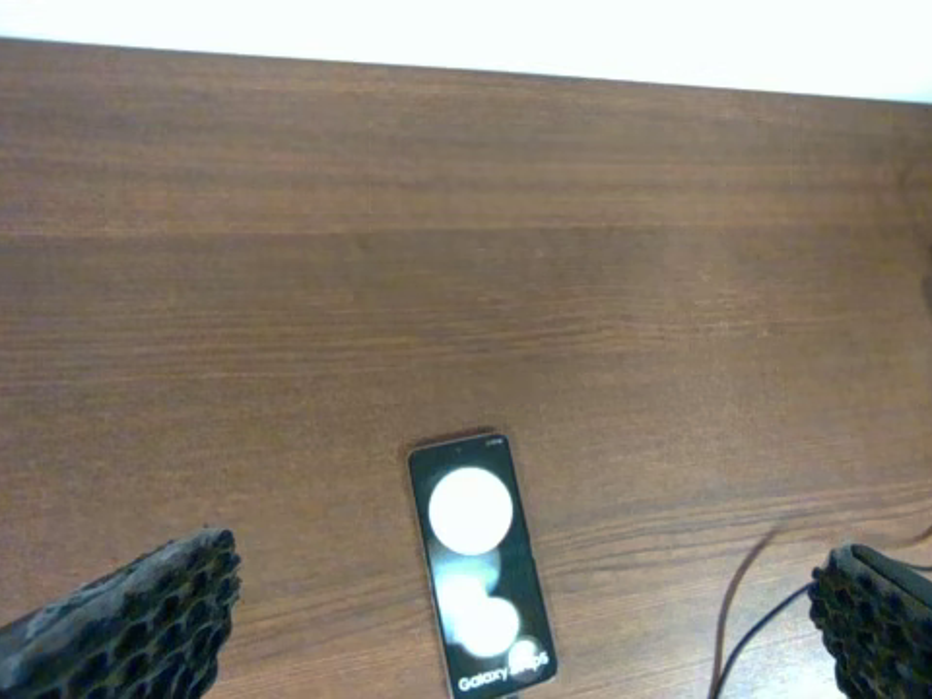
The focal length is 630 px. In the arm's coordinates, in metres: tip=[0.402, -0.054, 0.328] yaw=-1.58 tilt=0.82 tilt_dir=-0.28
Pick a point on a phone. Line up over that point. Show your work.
Phone: pixel (494, 632)
Going straight down, the gripper lands at: (389, 566)
Gap right in the picture ~ 0.069 m
Gap up in the picture ~ -0.040 m
Picture right, in the arm's axes = (cos(yaw), sin(yaw)) = (cos(-1.58), sin(-1.58)) = (-0.009, -1.000)
Picture up, in the arm's axes = (-sin(yaw), cos(yaw)) = (1.000, -0.009)
Move = gap right * picture right + gap up * picture up = 0.069 * (-0.009, -1.000) + (-0.040) * (1.000, -0.009) = (-0.041, -0.069) m
Goal = tip + move = (0.402, -0.054) + (-0.041, -0.069) = (0.361, -0.123) m
Distance to move = sqrt((-0.041)**2 + (-0.069)**2) = 0.080 m
Lined up already (within 0.02 m)? 0.080 >= 0.02, so no
